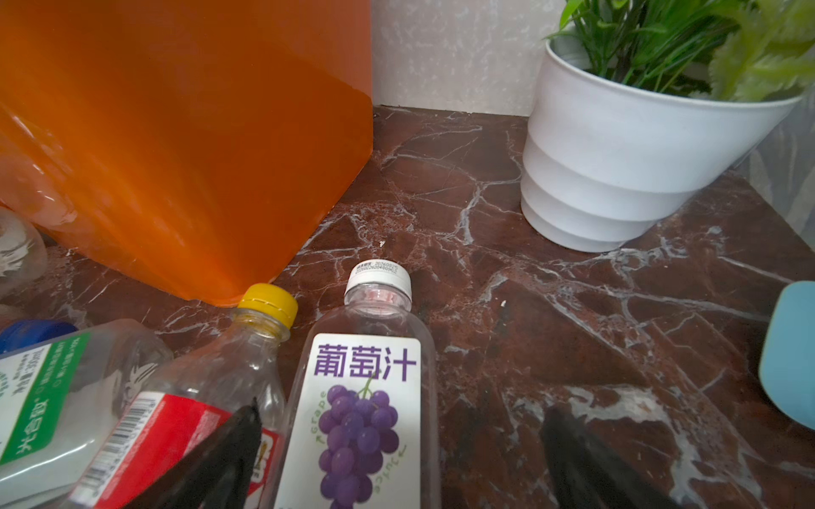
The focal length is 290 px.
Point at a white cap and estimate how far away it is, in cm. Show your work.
Pixel: (375, 271)
Endpoints: (349, 274), (410, 281)
Apparent size = √((410 - 349)² + (281 - 274)²) = 61 px
Real size ≈ 3.6 cm
Depth = focal length · real size / apparent size = 290 · 3.6 / 61 = 17.1 cm
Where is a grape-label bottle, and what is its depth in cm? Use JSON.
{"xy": [361, 454], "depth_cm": 11.2}
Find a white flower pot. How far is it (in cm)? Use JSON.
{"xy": [624, 149], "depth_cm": 15.5}
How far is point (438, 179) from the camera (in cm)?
29.0
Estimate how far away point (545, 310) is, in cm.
19.6
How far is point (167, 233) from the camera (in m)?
0.15
